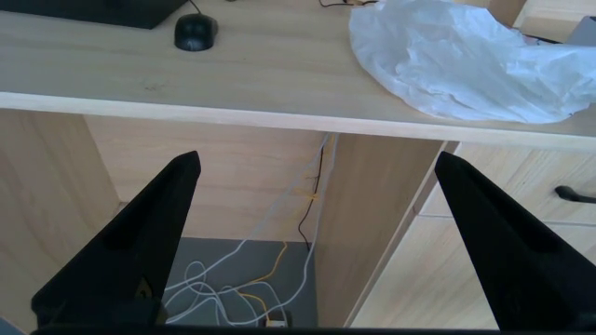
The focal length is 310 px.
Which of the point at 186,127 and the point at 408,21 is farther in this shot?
the point at 186,127

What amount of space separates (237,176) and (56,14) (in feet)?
2.000

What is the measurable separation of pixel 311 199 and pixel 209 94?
762 millimetres

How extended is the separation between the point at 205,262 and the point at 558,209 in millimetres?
1068

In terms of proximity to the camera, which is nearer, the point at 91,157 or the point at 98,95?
the point at 98,95

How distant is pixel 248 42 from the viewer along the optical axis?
425 millimetres

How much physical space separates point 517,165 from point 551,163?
0.040m

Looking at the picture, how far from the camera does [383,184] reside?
0.528 metres

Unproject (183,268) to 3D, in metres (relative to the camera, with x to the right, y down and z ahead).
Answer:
(-0.417, 0.363, 1.141)

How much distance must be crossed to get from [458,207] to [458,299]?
59.2 centimetres

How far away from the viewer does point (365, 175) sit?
62.6 cm

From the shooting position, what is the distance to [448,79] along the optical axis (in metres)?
0.302

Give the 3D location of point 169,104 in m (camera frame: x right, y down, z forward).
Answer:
(-0.121, -0.064, 0.292)

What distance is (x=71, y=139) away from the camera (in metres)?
0.753

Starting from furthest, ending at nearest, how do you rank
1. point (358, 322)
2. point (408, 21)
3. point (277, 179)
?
point (277, 179) > point (358, 322) > point (408, 21)

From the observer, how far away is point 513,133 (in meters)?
0.309

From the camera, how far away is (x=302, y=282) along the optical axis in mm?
1120

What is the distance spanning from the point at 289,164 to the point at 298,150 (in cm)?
6.3

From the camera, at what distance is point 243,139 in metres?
0.861

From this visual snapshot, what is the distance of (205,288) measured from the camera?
1097mm

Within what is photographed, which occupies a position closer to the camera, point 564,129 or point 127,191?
point 564,129

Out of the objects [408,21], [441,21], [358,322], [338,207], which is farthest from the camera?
[338,207]

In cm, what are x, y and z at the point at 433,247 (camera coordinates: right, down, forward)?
(21.0, 11.5, 46.1)
